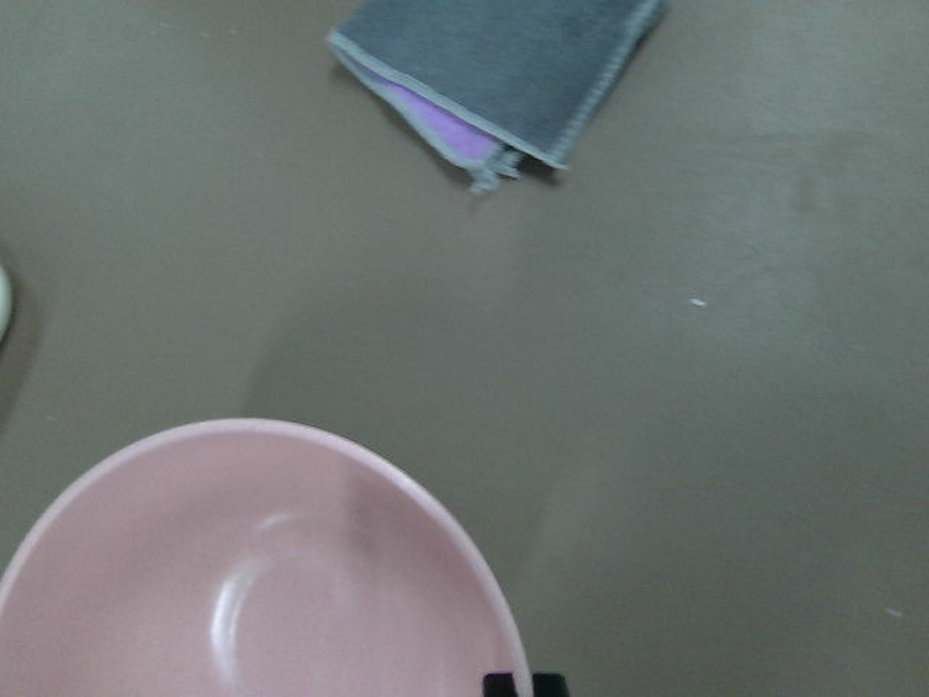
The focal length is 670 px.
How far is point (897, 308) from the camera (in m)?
0.263
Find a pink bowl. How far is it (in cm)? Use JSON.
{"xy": [247, 558], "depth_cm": 21.9}
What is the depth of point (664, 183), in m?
0.294
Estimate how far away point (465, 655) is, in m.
0.202
